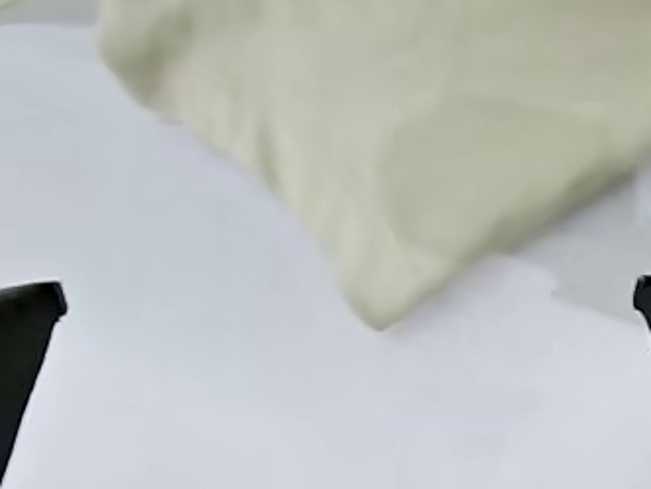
[INFO] camera proximity the point at (140, 199) vs the point at (293, 380): the point at (293, 380)
[INFO] the point at (130, 256) z distance from camera: 251 mm
[INFO] lens-to-point at (75, 218) distance: 274 mm
[INFO] camera-to-point at (57, 173) distance: 283 mm
[INFO] the point at (350, 171) depth (from camera): 181 mm
[INFO] camera depth of the point at (373, 189): 176 mm
[INFO] line length the point at (293, 380) to the point at (373, 189): 68 mm
